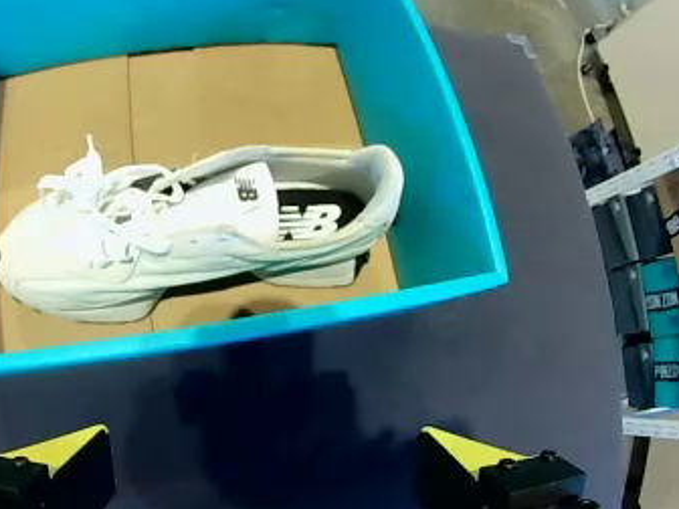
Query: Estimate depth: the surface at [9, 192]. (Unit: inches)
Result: roughly 11.1 inches
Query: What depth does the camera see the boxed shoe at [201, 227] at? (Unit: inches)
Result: roughly 8.9 inches
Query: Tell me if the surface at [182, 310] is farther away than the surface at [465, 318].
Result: no
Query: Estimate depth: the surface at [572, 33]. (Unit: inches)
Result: roughly 79.6 inches
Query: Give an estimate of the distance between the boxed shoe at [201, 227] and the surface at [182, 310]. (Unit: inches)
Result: roughly 4.6 inches
